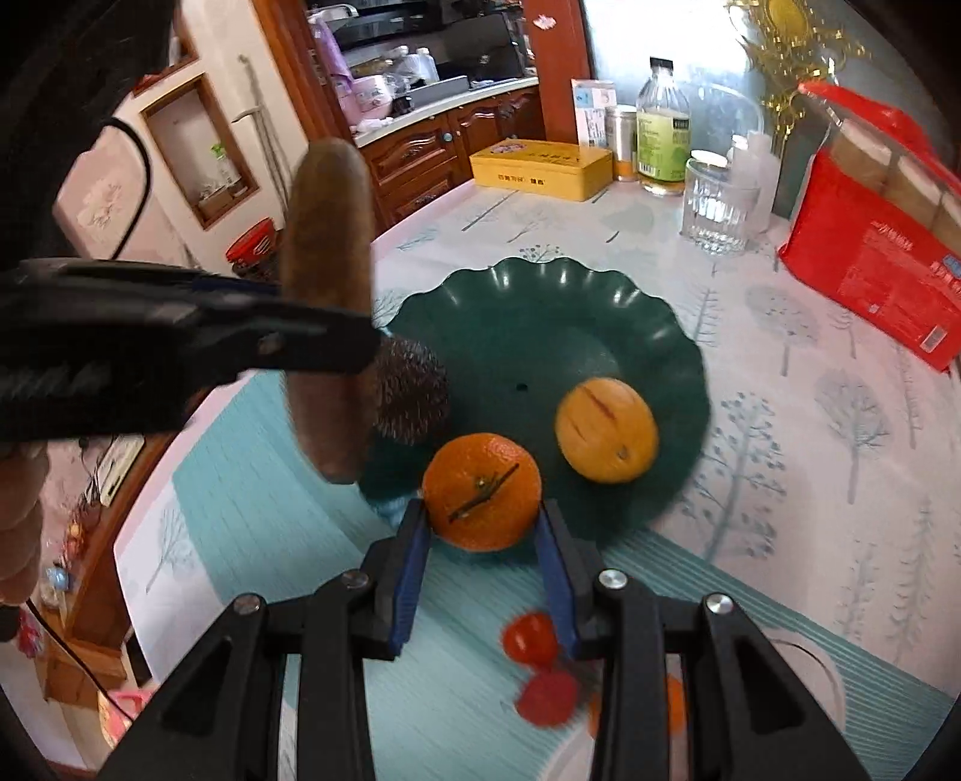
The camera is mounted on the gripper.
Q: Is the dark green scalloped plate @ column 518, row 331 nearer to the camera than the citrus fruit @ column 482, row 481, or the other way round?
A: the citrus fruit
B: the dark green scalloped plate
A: A
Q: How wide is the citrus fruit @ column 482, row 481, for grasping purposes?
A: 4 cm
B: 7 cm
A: A
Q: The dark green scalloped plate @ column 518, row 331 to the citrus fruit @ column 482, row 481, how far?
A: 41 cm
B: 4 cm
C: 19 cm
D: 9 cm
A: C
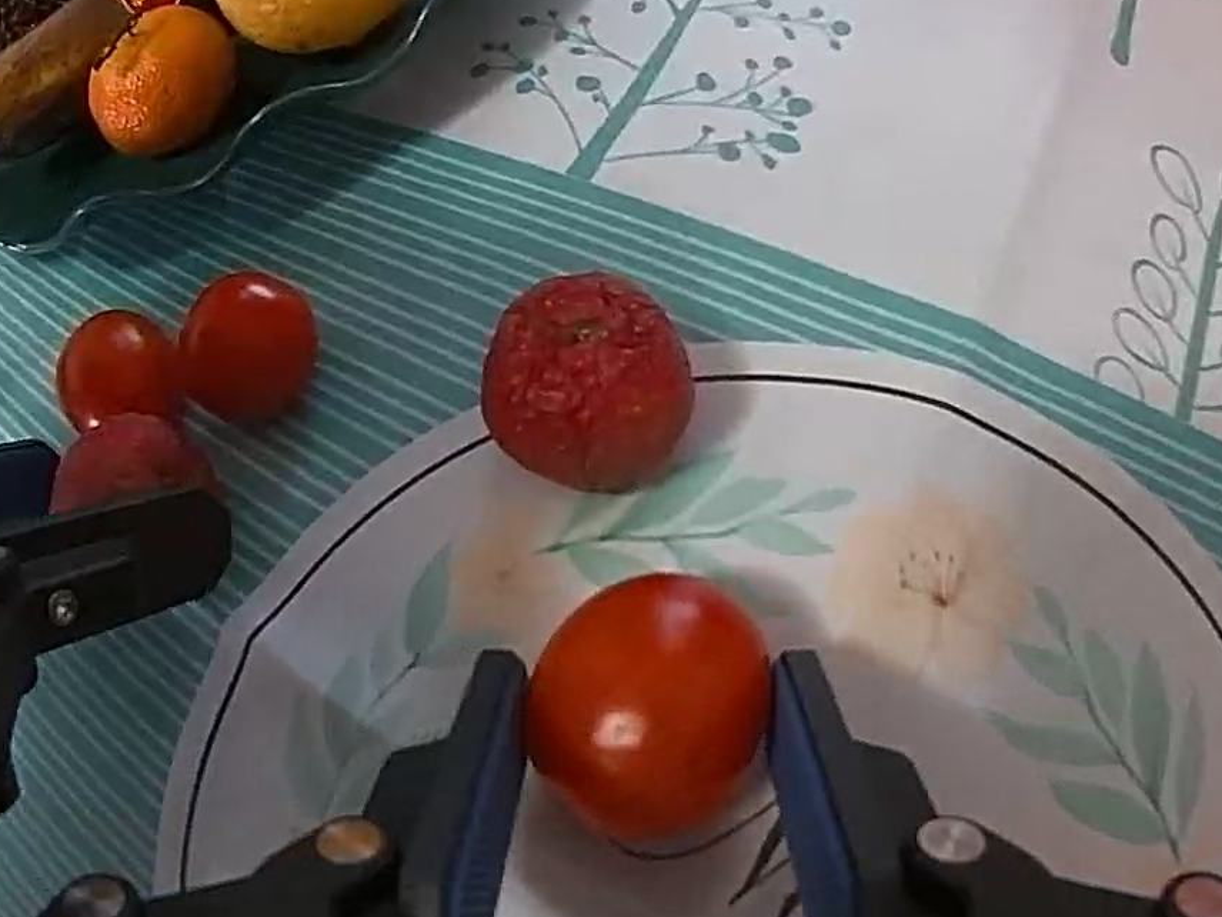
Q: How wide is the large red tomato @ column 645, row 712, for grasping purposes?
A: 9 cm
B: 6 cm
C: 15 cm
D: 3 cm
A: D
